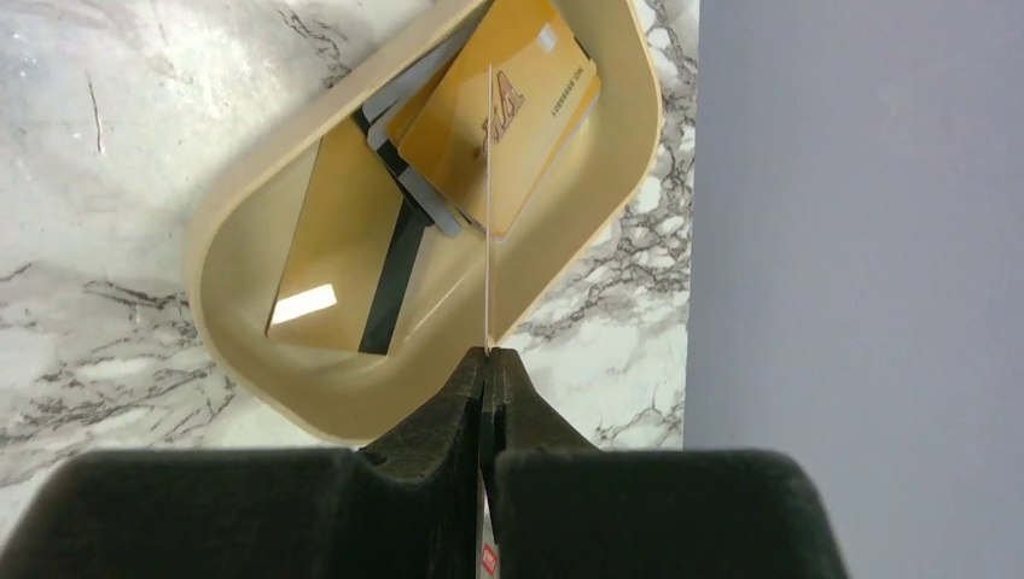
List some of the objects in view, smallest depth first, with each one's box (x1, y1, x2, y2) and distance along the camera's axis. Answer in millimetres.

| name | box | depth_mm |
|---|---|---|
| beige oval tray | [185, 0, 662, 440] | 171 |
| yellow card | [398, 0, 597, 239] | 202 |

